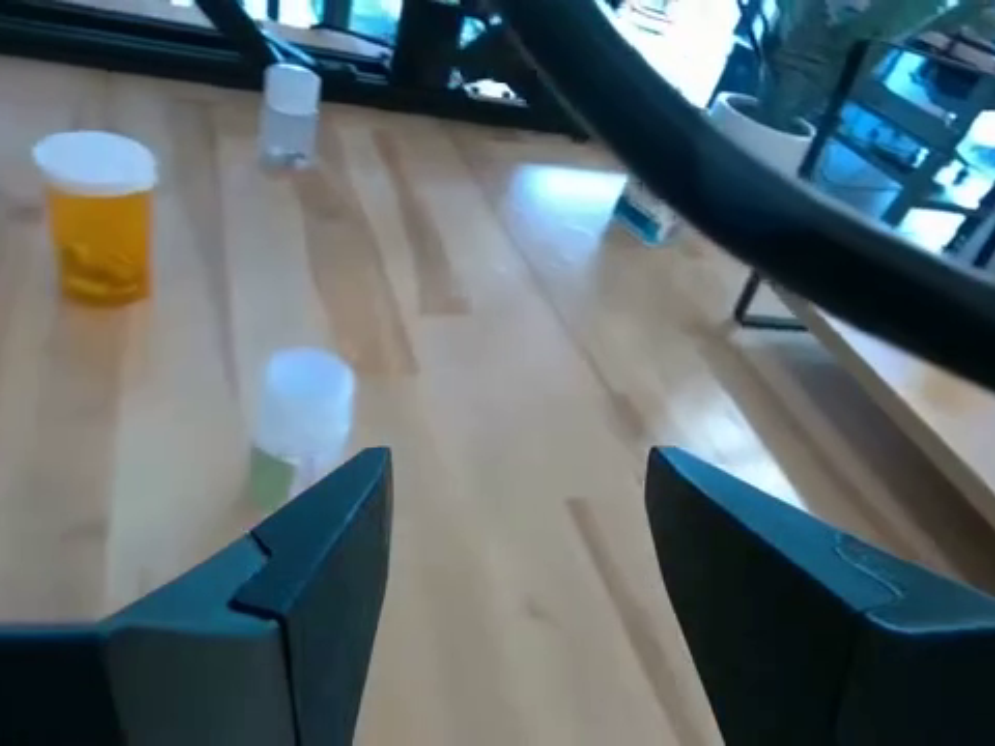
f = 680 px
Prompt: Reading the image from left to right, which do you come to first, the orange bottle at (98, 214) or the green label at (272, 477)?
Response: The orange bottle

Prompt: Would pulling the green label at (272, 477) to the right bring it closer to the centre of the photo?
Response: Yes

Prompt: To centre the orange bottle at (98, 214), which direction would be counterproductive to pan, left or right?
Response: Right

